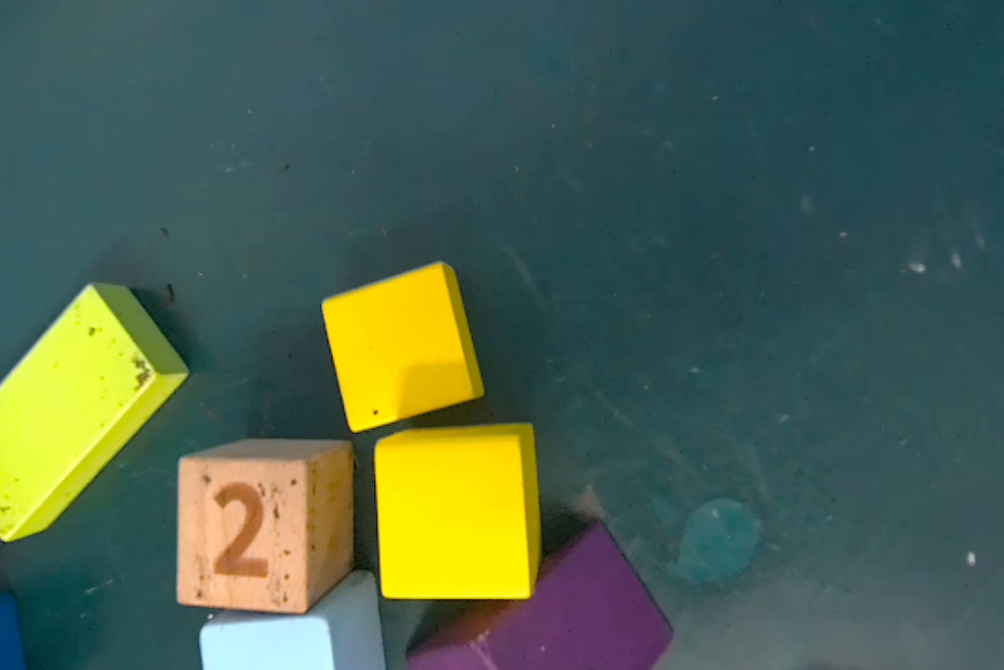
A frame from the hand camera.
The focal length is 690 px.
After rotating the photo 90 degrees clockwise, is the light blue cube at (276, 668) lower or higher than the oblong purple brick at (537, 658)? Higher.
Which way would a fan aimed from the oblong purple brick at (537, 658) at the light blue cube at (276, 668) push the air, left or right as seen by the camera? Left.
